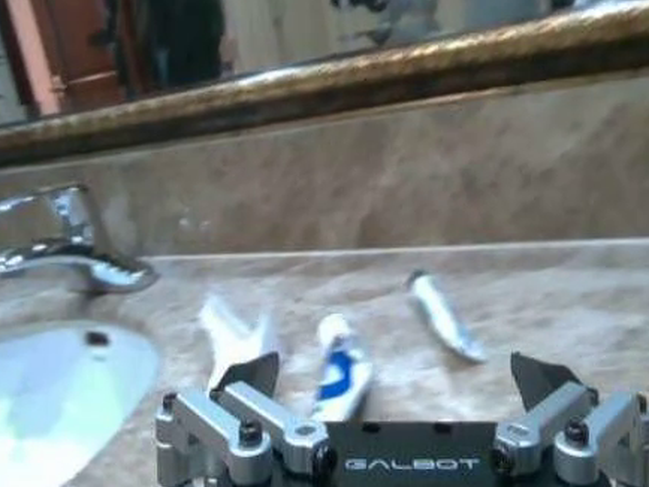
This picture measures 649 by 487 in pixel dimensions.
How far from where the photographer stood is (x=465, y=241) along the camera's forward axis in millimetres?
524

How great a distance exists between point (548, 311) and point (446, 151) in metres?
0.170

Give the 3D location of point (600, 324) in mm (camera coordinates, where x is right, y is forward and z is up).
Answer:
(221, 372, -49)

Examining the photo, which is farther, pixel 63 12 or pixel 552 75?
pixel 63 12

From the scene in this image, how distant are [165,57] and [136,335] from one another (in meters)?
1.184

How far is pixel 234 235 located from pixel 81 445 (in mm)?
279

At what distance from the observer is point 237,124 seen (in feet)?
1.843

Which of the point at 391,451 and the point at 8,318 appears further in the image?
the point at 8,318

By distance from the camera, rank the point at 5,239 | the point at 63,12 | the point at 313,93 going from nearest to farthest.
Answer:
1. the point at 313,93
2. the point at 5,239
3. the point at 63,12

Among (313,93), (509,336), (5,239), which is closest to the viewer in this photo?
(509,336)

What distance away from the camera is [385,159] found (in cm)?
54.3

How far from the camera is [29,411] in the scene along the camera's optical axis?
1.511ft

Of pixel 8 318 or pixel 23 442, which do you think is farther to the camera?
pixel 8 318

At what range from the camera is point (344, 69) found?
1.706 ft

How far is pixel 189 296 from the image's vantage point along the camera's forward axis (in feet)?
1.764

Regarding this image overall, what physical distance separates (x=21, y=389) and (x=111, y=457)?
7.77 inches

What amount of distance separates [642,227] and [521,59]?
0.571ft

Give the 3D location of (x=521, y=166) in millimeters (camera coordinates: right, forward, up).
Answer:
(203, 481, 59)

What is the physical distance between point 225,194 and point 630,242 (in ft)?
1.500

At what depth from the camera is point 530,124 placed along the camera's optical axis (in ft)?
1.530

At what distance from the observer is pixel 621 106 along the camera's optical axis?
1.400 ft

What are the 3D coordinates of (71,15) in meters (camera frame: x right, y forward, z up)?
(-1.107, 2.199, 0.754)

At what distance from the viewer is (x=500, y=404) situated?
32.9 centimetres
